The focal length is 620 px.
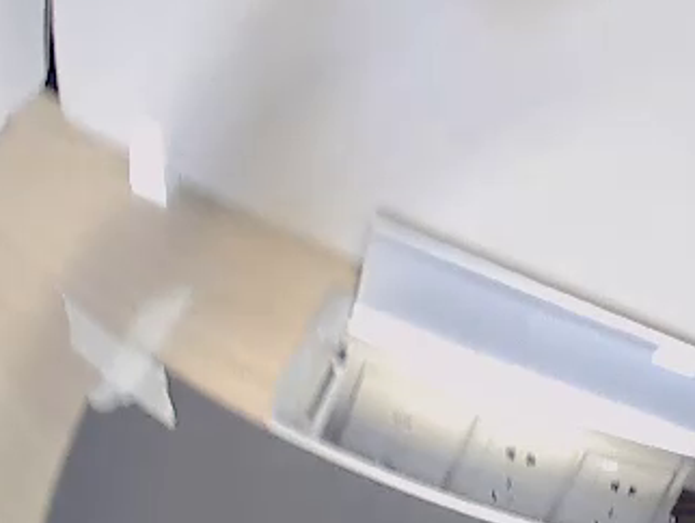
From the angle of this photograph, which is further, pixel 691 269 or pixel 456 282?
pixel 456 282

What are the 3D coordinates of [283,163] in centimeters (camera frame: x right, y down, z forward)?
(-4.1, -5.9, 37.0)

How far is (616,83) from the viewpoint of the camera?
232mm

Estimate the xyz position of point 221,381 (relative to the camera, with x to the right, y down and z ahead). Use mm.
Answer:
(-83, 74, 364)

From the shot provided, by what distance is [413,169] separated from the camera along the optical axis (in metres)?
0.325

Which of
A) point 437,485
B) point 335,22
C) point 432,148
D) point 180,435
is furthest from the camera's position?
point 437,485

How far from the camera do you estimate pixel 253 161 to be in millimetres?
381

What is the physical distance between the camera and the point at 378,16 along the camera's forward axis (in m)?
0.263

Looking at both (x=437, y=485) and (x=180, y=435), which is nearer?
(x=180, y=435)

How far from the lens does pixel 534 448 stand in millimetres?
436

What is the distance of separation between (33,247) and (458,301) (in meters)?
0.347

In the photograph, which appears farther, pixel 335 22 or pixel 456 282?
pixel 456 282

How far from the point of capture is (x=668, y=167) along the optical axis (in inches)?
9.80

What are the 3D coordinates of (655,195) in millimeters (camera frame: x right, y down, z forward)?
(144, -31, 263)

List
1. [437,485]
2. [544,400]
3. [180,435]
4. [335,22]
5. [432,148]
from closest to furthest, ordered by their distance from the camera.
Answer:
[335,22] → [432,148] → [180,435] → [544,400] → [437,485]

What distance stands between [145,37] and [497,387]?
337 millimetres

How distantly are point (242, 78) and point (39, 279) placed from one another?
0.764 ft

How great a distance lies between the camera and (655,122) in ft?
0.772

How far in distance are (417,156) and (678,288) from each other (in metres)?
0.159

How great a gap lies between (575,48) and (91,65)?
1.181 ft

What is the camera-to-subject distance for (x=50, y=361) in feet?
1.151

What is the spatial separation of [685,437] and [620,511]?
104 millimetres

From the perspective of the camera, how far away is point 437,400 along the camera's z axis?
1.478 feet
